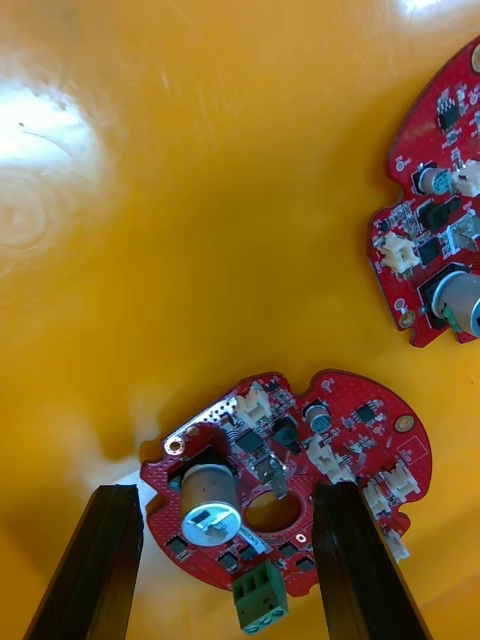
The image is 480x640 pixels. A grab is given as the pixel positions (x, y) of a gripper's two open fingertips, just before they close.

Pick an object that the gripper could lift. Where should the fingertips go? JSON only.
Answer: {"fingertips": [[196, 417], [215, 550]]}

